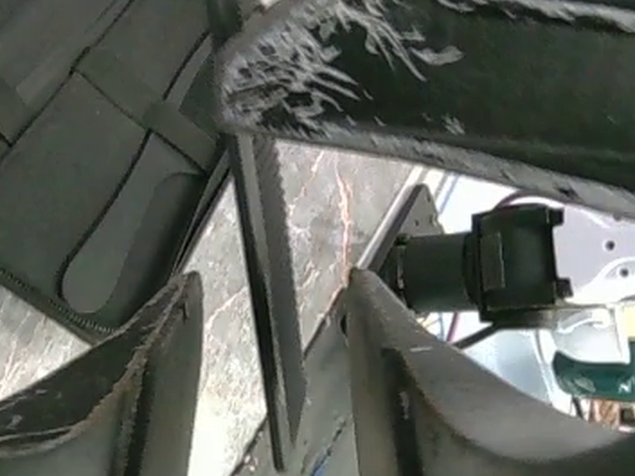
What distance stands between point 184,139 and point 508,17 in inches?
10.03

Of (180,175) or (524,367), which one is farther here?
(524,367)

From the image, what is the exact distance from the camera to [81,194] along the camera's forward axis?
0.945 ft

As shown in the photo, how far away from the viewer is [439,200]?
2.237ft

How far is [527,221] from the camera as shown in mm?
492

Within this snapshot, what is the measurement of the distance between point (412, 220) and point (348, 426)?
0.640 ft

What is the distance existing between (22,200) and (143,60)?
0.329ft

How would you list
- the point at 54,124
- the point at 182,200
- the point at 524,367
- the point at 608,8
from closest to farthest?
1. the point at 608,8
2. the point at 54,124
3. the point at 182,200
4. the point at 524,367

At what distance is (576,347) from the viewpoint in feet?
3.010

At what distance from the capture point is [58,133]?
289 millimetres

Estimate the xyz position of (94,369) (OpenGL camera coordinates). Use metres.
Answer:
(-0.029, -0.017, -0.093)

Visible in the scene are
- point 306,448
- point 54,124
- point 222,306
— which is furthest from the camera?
point 306,448

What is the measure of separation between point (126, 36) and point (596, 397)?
0.833 m

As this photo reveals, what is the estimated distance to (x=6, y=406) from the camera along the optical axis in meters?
0.080

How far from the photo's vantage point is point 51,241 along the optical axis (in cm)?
27.2

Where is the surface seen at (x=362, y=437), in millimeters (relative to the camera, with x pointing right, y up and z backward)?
(7, -34, -122)

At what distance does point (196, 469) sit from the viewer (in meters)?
0.363

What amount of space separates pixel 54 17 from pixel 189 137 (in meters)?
0.081

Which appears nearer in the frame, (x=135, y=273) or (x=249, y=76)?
(x=249, y=76)

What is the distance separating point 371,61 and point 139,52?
26.1 centimetres

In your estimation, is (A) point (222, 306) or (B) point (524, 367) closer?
(A) point (222, 306)

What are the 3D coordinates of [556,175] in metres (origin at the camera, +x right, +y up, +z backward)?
(0.032, 0.008, -0.095)

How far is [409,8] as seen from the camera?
0.093 metres
